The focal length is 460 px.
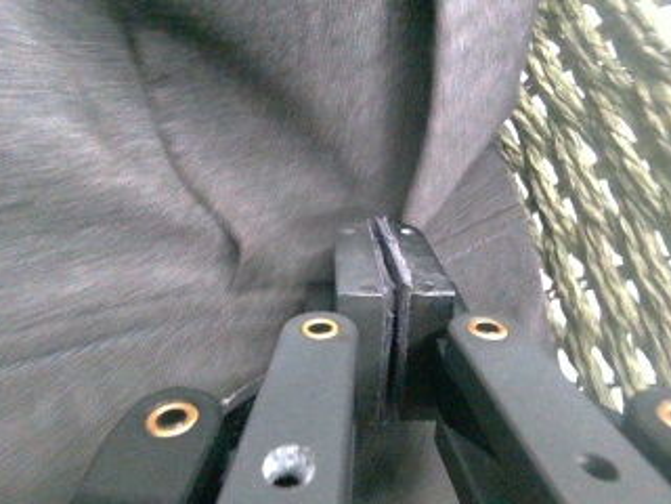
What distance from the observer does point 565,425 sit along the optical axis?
0.055m

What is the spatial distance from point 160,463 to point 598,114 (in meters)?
0.113

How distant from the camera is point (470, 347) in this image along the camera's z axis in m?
0.069

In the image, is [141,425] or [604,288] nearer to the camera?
[141,425]

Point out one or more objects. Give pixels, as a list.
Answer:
- dark grey cloth (91, 211)

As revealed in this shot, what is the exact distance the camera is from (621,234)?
0.362 ft

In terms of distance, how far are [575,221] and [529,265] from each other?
0.071 ft

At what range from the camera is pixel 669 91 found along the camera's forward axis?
0.092m

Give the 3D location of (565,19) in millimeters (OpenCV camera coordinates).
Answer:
(54, -54, 106)

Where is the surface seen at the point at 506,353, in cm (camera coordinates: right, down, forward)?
(2.5, 1.5, 6.8)

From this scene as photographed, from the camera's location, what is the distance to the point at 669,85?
92mm

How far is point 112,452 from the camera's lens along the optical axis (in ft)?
0.172

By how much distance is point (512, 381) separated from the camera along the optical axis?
0.062 meters

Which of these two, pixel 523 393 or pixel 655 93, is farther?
pixel 655 93

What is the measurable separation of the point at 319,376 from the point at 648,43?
9.3cm

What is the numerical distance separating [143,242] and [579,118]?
112 mm

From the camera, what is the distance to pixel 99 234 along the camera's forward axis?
118 millimetres
